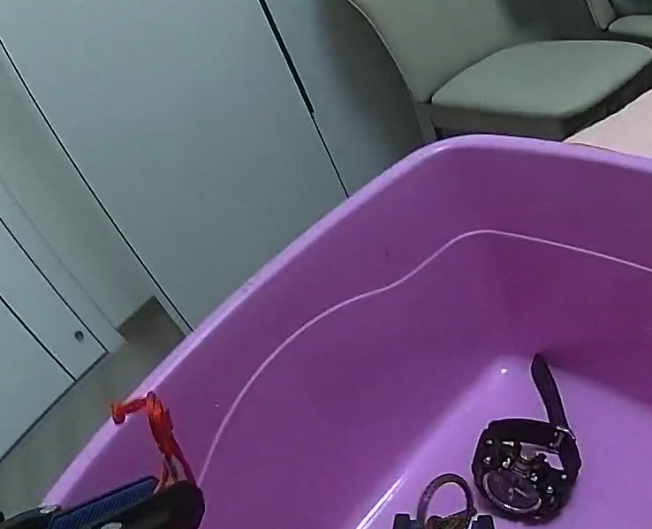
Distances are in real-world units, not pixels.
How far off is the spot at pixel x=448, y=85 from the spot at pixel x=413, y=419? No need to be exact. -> 94 centimetres
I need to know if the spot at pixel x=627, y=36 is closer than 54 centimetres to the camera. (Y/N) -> N
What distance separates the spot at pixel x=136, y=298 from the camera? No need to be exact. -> 178 centimetres
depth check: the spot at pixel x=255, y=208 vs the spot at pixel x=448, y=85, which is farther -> the spot at pixel x=255, y=208
